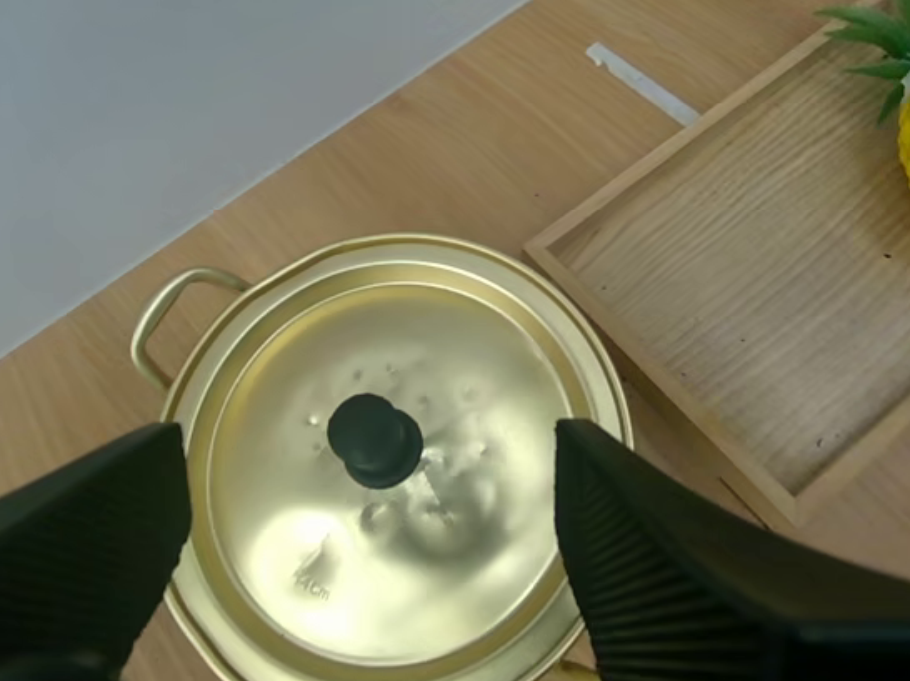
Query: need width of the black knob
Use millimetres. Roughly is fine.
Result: Approx. 24 mm.
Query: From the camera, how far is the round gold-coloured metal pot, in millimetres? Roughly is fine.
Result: Approx. 211 mm.
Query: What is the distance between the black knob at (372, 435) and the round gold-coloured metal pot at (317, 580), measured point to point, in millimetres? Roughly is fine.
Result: Approx. 55 mm.
